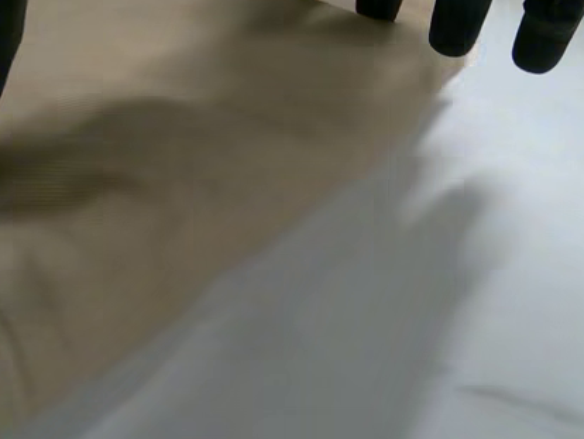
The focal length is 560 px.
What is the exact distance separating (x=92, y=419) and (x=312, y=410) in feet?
0.145

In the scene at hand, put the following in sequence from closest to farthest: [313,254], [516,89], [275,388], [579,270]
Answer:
1. [275,388]
2. [313,254]
3. [579,270]
4. [516,89]

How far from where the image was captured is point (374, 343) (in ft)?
0.442

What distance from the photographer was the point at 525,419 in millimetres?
131

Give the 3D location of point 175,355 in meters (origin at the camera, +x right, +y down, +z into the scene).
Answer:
(-0.024, 0.028, 0.113)

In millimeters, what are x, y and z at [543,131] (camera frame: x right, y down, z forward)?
(120, -41, 269)

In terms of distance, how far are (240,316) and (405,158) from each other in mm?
106

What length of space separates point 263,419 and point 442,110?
0.181 metres

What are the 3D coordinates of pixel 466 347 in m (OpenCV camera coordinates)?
(0.045, 0.033, 0.143)

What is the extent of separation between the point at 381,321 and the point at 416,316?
1.1 centimetres

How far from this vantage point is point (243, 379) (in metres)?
0.116

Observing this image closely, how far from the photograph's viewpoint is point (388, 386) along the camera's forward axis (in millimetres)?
126

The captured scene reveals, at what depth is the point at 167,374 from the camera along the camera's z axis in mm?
111

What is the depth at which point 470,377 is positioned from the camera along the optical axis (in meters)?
0.136

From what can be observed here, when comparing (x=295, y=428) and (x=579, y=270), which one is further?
(x=579, y=270)

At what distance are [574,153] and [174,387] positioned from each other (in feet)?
0.743

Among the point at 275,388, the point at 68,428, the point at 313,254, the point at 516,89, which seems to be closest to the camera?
the point at 68,428

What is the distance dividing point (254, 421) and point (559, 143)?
0.218m

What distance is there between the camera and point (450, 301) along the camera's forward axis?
0.510ft

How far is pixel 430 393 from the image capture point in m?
0.129

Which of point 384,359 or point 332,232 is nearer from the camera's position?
point 384,359

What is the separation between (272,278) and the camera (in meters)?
0.140

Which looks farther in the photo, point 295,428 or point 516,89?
point 516,89
